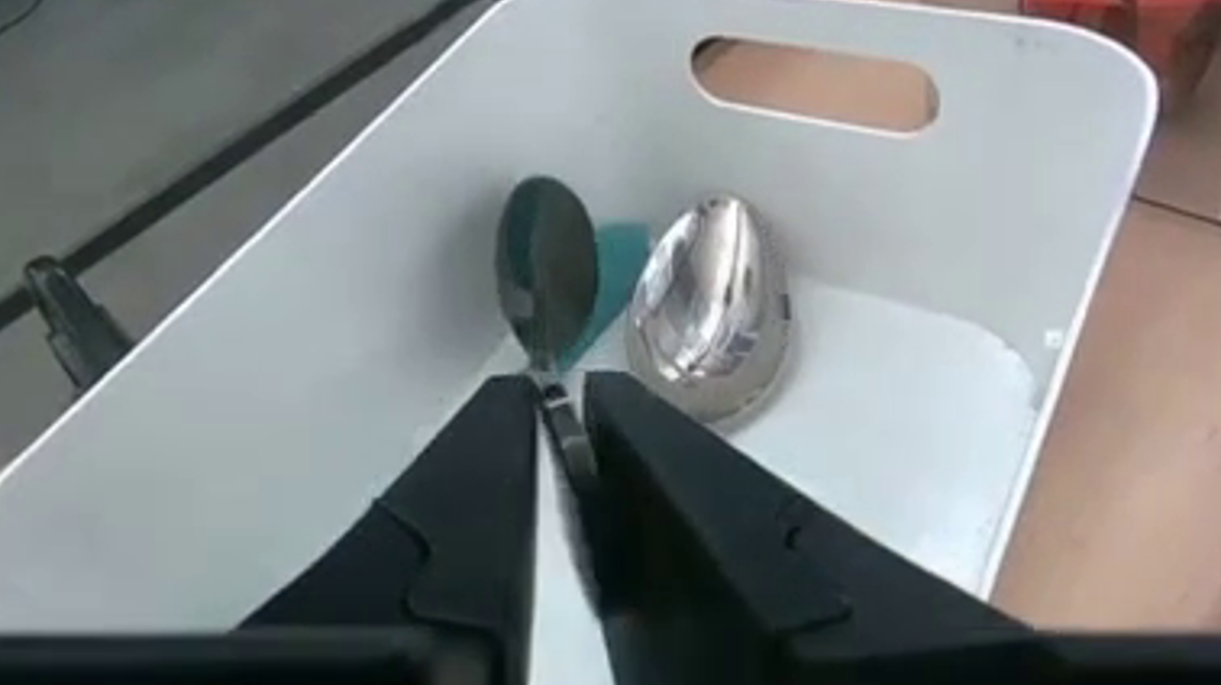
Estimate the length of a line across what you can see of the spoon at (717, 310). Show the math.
Real span: about 3.8 cm
Edge pixels: (640, 279), (790, 339)
Span in the image = sqrt((790 - 640)^2 + (339 - 279)^2) = 162 px
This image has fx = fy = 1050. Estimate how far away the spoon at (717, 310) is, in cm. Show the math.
Distance from the camera = focal length * real span / span in the image = 1050 * 3.8 / 162 = 24.6 cm
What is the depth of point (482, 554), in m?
0.07
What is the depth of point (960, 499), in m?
0.22
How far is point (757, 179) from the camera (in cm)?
25.8
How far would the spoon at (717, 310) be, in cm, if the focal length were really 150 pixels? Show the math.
Distance from the camera = focal length * real span / span in the image = 150 * 3.8 / 162 = 3.5 cm
